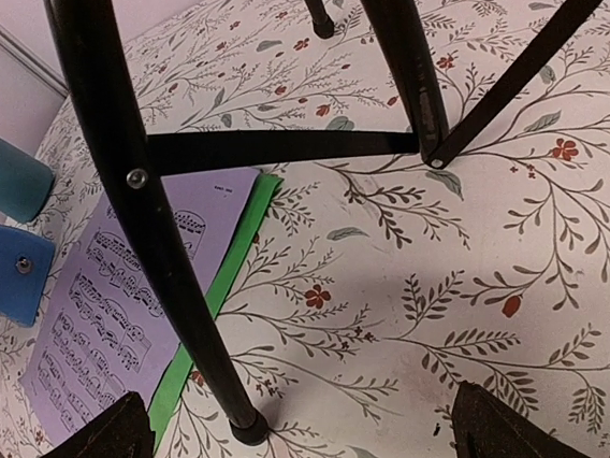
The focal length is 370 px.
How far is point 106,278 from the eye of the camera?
0.29 metres

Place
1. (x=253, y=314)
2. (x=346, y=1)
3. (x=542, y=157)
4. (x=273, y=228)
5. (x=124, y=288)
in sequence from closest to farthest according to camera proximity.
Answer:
1. (x=542, y=157)
2. (x=253, y=314)
3. (x=273, y=228)
4. (x=124, y=288)
5. (x=346, y=1)

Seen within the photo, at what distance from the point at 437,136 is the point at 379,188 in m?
0.05

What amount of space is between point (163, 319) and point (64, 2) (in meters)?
0.22

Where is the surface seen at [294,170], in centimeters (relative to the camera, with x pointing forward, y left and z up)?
(24.5, 0.7, 3.9)

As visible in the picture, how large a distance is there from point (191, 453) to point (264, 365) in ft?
0.25

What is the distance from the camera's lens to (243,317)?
21.3cm

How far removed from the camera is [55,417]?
25.1 centimetres

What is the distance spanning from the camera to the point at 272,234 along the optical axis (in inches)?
9.04

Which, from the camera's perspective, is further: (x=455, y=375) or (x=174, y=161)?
(x=455, y=375)

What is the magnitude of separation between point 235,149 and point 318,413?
5.38 inches

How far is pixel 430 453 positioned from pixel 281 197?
174 mm

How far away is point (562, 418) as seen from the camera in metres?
0.12

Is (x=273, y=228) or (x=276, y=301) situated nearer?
(x=276, y=301)

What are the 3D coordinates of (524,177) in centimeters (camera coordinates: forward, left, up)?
(17.1, -11.8, 2.7)

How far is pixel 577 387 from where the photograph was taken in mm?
120

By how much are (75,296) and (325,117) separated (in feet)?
0.93

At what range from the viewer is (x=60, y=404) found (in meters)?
0.26

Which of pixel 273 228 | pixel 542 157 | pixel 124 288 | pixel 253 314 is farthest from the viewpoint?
pixel 124 288

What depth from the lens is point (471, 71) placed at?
0.703ft

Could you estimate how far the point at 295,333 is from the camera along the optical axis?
194mm

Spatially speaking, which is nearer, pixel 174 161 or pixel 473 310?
pixel 174 161

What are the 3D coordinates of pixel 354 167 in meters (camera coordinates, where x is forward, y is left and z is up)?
(0.224, -0.031, 0.038)
